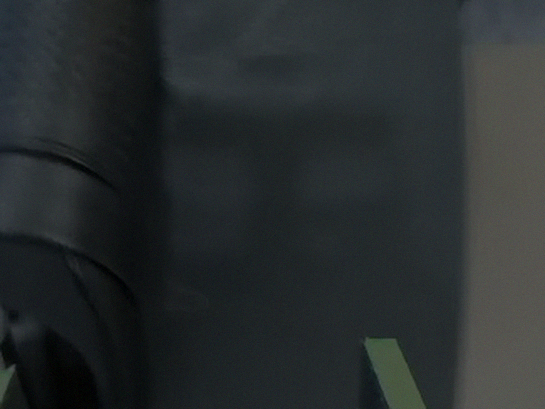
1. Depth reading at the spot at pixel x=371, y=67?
22.2cm.
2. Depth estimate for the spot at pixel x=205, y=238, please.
23.5cm.
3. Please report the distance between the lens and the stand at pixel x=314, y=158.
22.9cm.
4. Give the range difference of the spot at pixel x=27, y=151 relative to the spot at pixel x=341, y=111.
-7.8cm.
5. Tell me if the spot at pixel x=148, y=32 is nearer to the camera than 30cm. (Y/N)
Y.
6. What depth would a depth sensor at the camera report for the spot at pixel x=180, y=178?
22.9cm.
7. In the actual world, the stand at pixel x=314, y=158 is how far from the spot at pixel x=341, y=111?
2.0cm.
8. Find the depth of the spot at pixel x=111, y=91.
16.8cm.
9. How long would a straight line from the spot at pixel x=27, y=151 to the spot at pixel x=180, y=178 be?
8.6cm.
